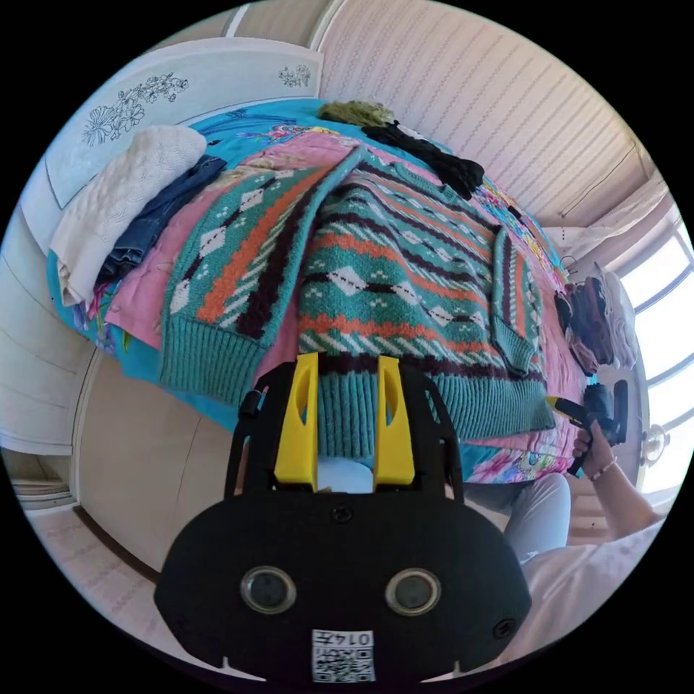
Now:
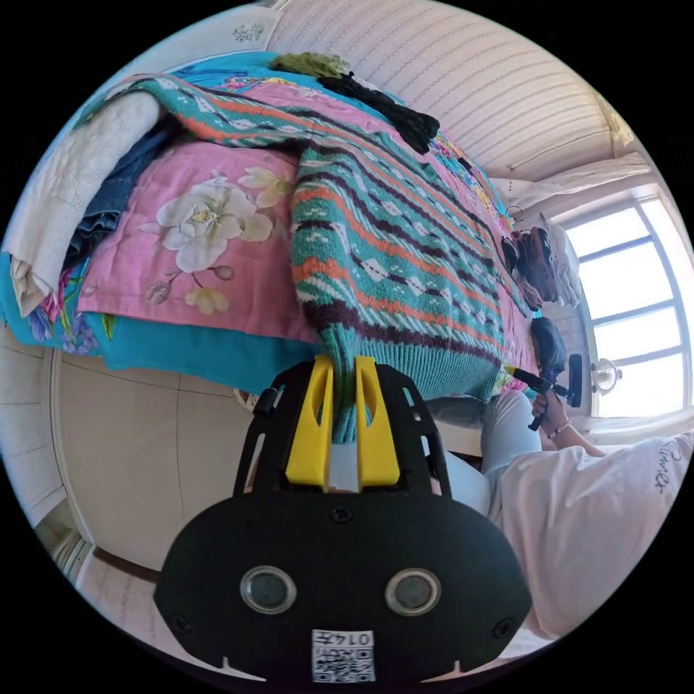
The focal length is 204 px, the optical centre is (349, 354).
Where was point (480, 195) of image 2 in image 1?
[532, 246]
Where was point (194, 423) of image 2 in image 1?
[209, 443]
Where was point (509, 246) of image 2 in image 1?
[562, 302]
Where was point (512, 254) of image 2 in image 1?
[566, 311]
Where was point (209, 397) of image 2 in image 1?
hidden
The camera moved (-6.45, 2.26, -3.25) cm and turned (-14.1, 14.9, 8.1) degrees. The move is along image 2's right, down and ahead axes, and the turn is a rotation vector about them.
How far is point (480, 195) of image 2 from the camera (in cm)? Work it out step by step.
Same point in image 1: (532, 246)
Lens distortion: too large to triangulate
Depth by eye ≈ 68.1 cm
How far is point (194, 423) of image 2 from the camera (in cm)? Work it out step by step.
Same point in image 1: (209, 443)
Lens distortion: too large to triangulate
Depth by eye ≈ 47.7 cm
